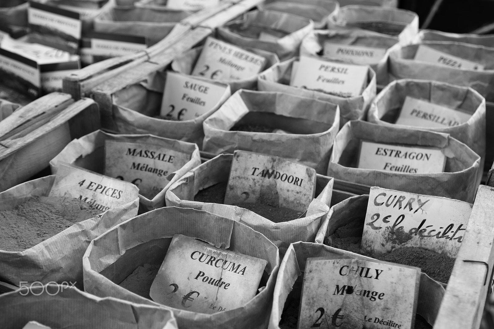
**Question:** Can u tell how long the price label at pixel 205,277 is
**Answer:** About 10.5 cm.

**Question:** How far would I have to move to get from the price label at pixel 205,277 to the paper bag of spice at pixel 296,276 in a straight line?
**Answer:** About 9.2 cm.

